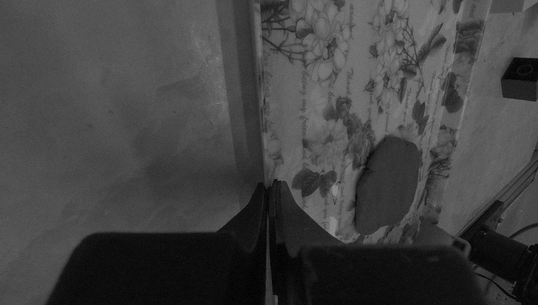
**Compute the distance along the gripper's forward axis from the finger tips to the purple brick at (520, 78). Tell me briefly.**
The purple brick at (520, 78): 7.2 inches.

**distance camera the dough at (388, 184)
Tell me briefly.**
Roughly 8.5 inches from the viewpoint.

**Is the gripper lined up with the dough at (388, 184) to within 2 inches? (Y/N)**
N

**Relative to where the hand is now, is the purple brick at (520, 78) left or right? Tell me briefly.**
Going by the photo, right.

